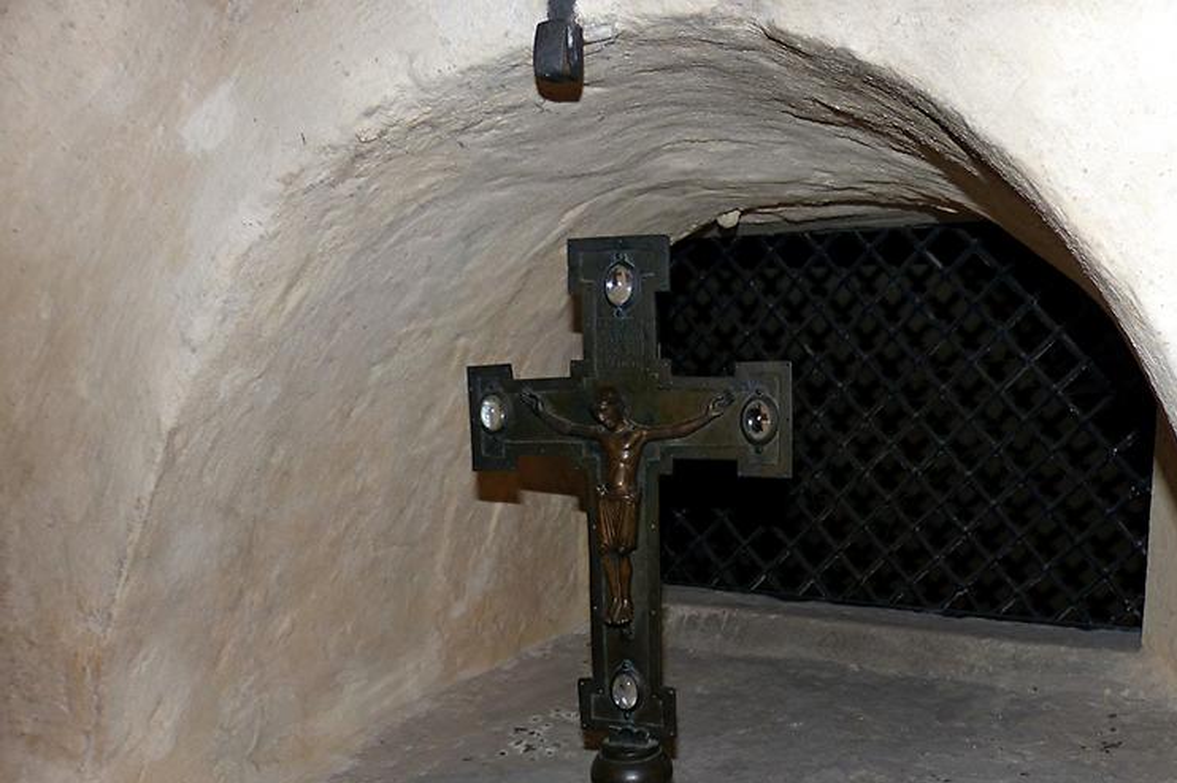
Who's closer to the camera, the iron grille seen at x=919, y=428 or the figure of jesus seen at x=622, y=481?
the figure of jesus
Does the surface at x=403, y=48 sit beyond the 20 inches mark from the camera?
yes
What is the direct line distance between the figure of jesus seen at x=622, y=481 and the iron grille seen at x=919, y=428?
approximately 26.7 inches
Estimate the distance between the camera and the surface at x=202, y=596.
approximately 47.3 inches
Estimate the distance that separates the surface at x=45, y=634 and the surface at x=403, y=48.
approximately 18.9 inches
